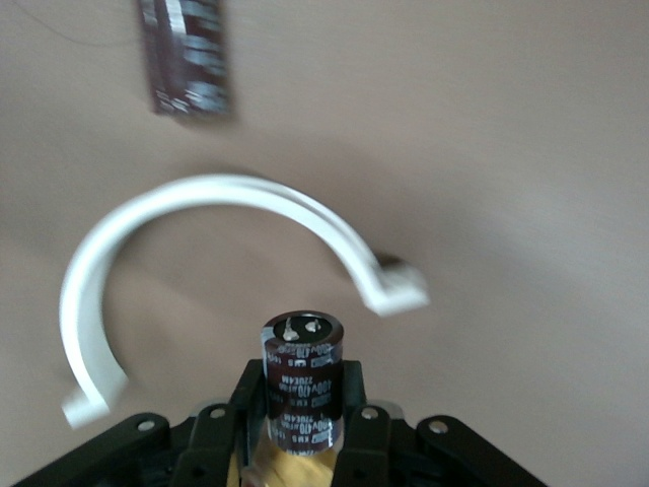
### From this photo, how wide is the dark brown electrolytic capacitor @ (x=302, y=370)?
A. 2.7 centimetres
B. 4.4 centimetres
A

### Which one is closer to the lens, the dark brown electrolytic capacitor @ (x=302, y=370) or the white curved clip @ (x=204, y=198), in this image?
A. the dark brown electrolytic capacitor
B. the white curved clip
A

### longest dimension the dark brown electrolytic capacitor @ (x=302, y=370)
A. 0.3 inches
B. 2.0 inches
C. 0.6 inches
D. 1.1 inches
B

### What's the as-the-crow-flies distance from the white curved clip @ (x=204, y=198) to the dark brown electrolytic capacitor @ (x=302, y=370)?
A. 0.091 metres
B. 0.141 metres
A

